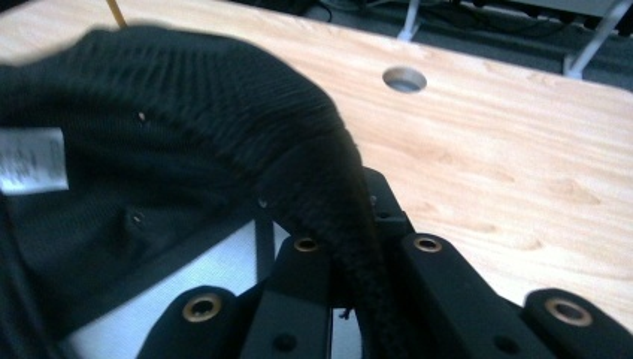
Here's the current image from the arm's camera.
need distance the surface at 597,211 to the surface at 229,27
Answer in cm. 45.4 centimeters
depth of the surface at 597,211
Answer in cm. 25.9 centimeters
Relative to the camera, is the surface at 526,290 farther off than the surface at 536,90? No
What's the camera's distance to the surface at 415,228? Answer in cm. 24.8 centimeters
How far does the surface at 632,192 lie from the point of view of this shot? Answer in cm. 27.1 centimeters
